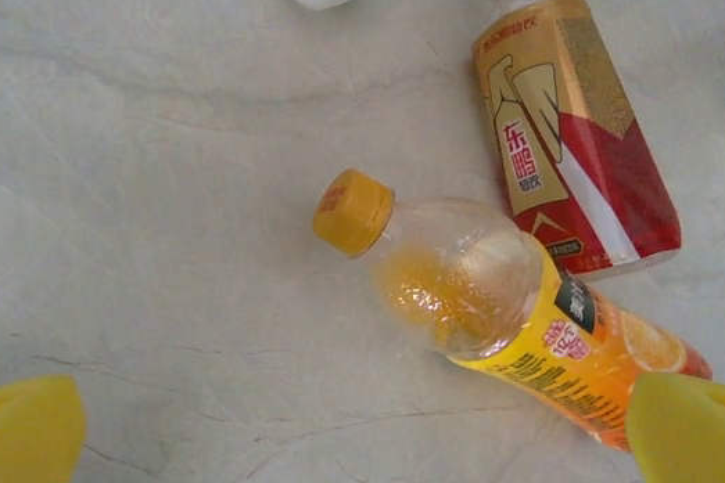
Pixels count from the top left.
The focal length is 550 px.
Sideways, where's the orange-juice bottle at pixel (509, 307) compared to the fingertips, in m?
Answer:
Best guess: 0.06 m right.
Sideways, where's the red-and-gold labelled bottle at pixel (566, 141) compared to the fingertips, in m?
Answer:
Best guess: 0.10 m right.
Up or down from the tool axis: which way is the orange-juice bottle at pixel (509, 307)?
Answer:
Shift down.
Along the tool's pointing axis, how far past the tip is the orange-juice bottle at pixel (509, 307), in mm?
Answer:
Estimated 94 mm.
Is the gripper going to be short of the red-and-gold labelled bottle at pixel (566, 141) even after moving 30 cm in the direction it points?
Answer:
No.
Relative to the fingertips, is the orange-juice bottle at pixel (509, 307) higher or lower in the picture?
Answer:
The orange-juice bottle at pixel (509, 307) is higher in the picture.
